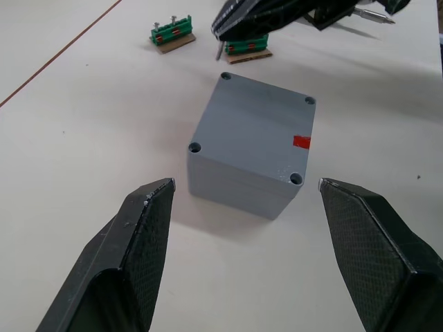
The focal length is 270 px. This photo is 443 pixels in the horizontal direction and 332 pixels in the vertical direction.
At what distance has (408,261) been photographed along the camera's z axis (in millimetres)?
55

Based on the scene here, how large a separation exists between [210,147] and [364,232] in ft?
0.350

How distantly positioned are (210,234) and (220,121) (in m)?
0.078

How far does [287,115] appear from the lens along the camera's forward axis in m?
0.183

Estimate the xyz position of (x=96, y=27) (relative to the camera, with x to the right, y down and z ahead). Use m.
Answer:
(-0.140, -0.153, 0.299)

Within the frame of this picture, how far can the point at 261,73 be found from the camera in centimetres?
28.4

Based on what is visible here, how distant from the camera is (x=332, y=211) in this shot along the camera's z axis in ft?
0.296

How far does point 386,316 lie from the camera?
0.196ft

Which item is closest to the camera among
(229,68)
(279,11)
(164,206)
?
(164,206)

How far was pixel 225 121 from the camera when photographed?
174 millimetres

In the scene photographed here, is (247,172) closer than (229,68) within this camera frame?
Yes

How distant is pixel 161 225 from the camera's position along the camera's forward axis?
8.0 cm

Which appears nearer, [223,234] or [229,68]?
[223,234]

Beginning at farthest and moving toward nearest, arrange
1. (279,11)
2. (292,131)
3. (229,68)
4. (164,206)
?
(229,68), (292,131), (279,11), (164,206)

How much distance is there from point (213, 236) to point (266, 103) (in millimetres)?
99

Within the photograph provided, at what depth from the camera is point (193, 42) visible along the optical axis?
0.299 m

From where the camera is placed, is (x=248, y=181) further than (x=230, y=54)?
No

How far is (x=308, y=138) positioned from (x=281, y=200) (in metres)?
0.044

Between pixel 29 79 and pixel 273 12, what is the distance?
230mm

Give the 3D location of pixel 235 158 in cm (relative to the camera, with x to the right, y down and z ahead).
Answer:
(0.8, -0.4, 16.1)

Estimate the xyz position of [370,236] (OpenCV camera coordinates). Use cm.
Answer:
(3.6, 1.8, 6.6)

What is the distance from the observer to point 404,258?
0.183 ft

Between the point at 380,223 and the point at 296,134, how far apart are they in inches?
4.56
